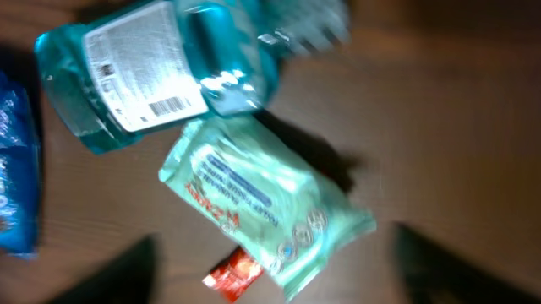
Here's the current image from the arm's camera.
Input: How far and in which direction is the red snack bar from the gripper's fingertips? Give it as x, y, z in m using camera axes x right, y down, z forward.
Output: (-0.032, 0.074, 0.136)
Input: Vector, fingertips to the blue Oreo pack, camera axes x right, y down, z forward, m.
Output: (-0.187, -0.041, 0.110)
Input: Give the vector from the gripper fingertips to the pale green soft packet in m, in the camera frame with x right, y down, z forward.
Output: (-0.022, -0.023, 0.076)
